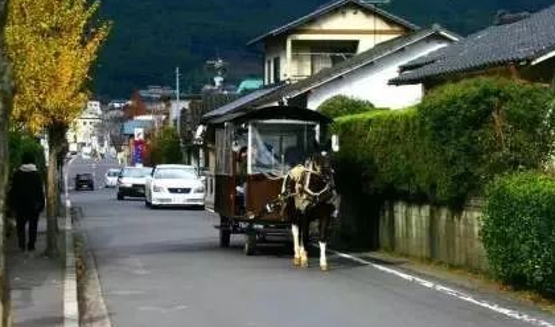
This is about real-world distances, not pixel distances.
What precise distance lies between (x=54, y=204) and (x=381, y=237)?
753cm

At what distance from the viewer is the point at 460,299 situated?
655 inches

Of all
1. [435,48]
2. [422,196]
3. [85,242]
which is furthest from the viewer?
[435,48]

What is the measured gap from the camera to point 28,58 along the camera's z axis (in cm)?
2419

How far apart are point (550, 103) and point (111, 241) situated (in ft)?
44.5

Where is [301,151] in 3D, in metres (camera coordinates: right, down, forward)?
(0.53, -0.26, 26.52)

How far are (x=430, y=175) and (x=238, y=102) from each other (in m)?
37.3

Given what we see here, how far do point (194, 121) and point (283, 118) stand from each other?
5365cm

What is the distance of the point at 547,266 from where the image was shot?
51.6 feet

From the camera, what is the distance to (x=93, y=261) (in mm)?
23921

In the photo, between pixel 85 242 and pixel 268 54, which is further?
pixel 268 54

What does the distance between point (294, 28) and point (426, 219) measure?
3356 cm

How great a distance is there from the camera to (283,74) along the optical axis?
190 ft

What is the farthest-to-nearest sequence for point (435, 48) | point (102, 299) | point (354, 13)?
point (354, 13) > point (435, 48) > point (102, 299)

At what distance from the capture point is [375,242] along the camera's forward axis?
28210mm

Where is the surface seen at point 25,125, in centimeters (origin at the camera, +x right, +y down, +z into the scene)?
(-554, -84, 2697)

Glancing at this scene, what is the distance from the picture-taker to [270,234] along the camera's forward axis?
2551 cm

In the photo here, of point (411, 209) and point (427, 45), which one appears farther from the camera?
point (427, 45)

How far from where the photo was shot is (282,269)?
70.9ft

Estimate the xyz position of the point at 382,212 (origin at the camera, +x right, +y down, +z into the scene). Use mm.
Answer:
(2370, 1103, 27527)

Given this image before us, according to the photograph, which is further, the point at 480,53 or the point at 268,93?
the point at 268,93

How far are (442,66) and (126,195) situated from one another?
37.1 metres

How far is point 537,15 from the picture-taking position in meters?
31.6
